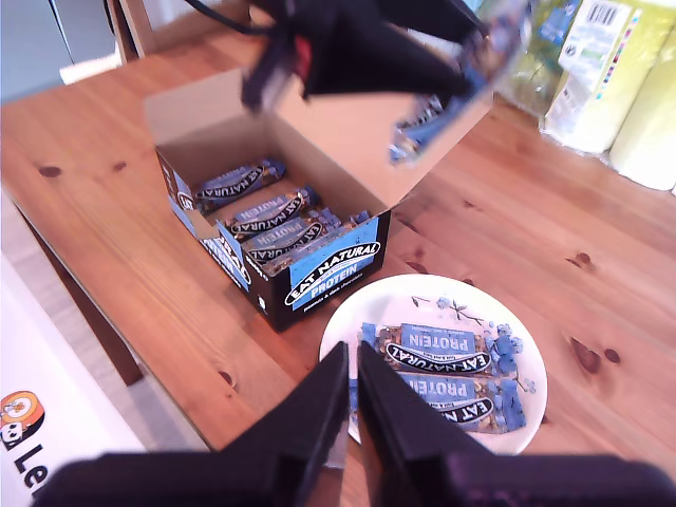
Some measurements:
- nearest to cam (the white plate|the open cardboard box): The white plate.
